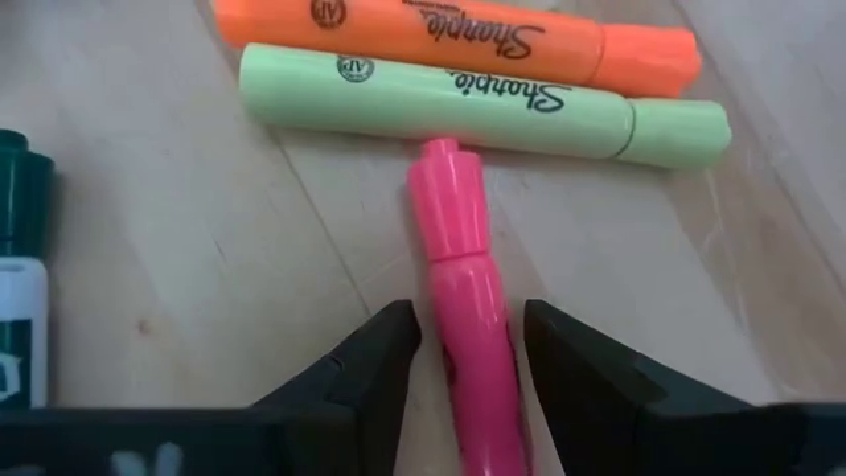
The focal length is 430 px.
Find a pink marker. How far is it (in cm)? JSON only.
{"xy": [465, 317], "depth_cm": 9.0}
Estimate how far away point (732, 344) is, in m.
0.111
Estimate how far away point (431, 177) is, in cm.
9.3
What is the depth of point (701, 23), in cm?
11.7
